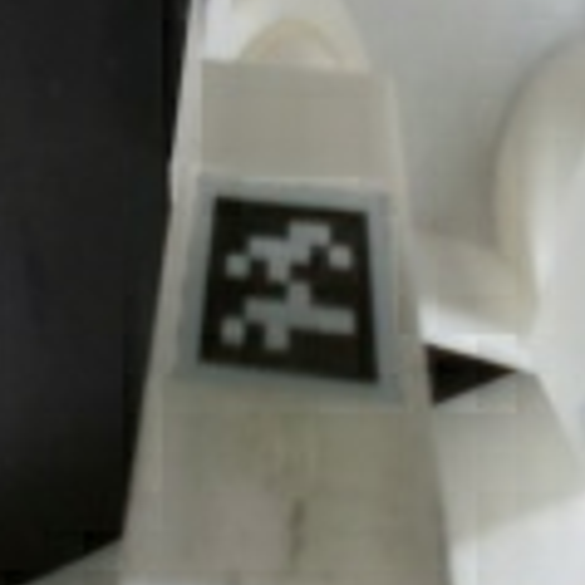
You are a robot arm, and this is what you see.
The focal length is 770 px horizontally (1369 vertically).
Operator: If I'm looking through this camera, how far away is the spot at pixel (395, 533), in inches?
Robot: Its depth is about 2.8 inches.
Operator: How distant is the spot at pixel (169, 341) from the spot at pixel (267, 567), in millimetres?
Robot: 21 millimetres or so.
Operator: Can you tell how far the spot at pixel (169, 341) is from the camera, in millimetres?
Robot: That's 82 millimetres.
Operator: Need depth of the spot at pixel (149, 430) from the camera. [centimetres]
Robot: 7.6 centimetres from the camera.
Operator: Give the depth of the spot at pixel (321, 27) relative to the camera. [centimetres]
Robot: 13.1 centimetres.
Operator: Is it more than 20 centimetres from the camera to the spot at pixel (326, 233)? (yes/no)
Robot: no
